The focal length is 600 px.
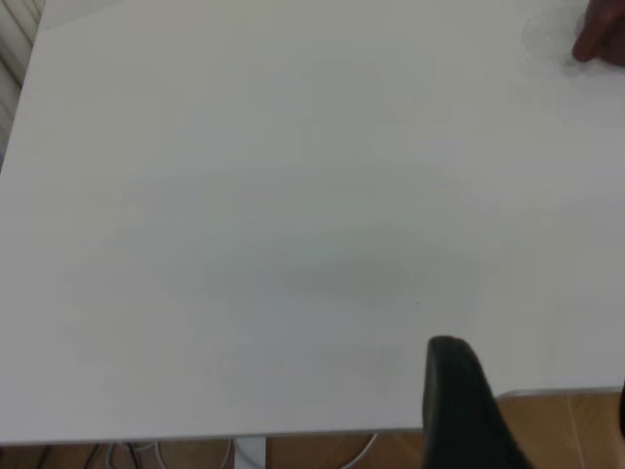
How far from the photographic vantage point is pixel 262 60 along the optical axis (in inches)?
24.91

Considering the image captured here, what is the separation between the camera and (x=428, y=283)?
1.672ft

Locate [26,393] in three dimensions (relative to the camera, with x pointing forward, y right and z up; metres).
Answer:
(0.499, -0.241, -0.125)

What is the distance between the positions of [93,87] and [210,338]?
12.33 inches

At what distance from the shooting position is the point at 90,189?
0.581m

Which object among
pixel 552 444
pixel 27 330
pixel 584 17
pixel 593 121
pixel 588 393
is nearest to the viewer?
pixel 588 393

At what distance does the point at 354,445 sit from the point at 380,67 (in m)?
0.853

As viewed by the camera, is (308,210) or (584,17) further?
(584,17)

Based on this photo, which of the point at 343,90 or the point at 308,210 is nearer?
the point at 308,210

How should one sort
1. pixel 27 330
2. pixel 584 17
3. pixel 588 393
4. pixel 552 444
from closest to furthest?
pixel 588 393, pixel 27 330, pixel 584 17, pixel 552 444

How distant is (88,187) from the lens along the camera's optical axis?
582 mm

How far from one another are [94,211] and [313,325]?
0.240 m

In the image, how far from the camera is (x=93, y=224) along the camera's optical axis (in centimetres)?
56.3

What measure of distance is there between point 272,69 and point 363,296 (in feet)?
0.882

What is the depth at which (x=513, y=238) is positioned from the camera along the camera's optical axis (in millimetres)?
521

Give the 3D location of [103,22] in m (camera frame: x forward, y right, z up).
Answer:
(0.675, -0.241, 0.245)

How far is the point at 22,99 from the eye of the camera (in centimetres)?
63.6

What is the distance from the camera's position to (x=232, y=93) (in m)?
0.617

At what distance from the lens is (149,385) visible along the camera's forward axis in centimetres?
49.3

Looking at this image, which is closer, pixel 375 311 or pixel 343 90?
pixel 375 311

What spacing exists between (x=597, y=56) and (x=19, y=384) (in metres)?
0.606

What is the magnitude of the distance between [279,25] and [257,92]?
0.091 metres

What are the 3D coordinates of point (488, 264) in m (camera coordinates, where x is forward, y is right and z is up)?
(0.513, 0.145, -0.019)
